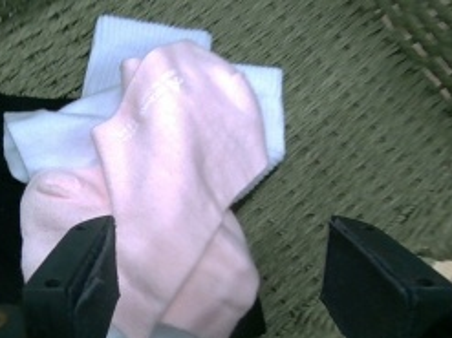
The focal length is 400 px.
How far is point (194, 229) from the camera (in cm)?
17.3
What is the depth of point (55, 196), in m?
0.17
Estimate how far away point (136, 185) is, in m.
0.17
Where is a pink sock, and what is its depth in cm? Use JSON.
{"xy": [178, 141], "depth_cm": 16.8}
